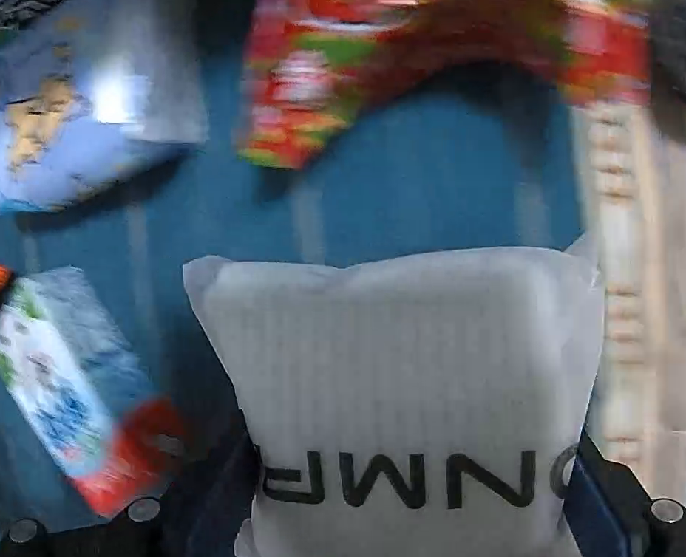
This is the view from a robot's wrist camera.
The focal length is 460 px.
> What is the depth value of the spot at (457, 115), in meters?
0.133 m
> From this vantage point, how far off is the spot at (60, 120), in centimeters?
14.2 cm
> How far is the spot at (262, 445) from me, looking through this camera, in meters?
0.096 m
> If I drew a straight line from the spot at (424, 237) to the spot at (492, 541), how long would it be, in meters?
0.091 m
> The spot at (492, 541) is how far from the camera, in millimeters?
82 mm
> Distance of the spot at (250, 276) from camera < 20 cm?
yes
